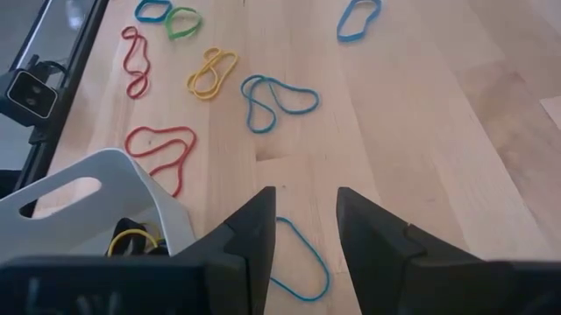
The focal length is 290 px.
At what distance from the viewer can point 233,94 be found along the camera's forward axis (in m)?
0.300

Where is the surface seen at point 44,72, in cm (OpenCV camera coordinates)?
(-28.5, -10.1, 34.0)

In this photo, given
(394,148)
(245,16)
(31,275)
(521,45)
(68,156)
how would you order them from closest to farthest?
(31,275) < (394,148) < (521,45) < (68,156) < (245,16)

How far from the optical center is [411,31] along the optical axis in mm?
292

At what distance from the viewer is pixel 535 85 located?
0.234 metres

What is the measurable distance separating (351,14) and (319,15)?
3.6 centimetres

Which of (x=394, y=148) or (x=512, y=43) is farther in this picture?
(x=512, y=43)

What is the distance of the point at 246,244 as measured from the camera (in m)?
0.065

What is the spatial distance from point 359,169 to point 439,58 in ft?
0.460

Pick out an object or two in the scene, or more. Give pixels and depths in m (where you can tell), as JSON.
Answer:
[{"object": "bin", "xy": [83, 206], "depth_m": 0.215}, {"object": "rubber bands", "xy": [280, 99]}]

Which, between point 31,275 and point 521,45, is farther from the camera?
point 521,45

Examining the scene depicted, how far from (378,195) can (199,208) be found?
14.7cm

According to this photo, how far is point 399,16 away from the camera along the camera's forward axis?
0.306 metres

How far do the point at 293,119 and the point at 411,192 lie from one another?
119 mm

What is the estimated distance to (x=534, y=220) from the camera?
187 millimetres

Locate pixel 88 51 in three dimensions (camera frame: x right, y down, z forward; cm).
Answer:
(-27.6, -15.0, 40.5)

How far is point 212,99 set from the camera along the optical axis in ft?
0.993

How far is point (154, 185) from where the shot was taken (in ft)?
0.658
